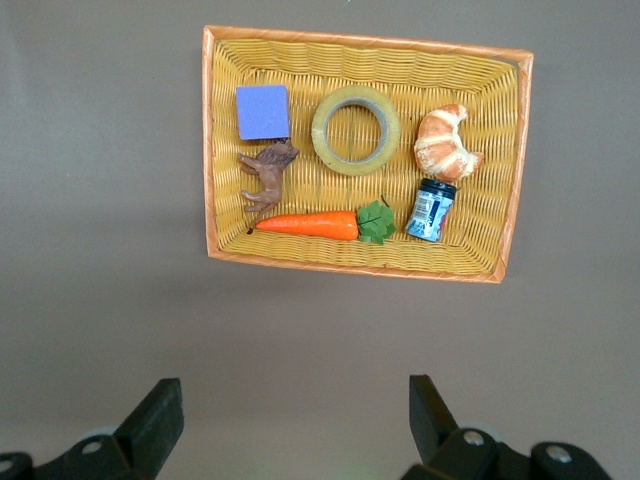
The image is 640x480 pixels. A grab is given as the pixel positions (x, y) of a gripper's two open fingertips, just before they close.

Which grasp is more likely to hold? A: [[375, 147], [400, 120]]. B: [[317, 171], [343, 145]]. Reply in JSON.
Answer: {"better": "B", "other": "finger_hits_object"}

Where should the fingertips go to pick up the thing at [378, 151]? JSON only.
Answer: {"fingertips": [[313, 105], [339, 122]]}

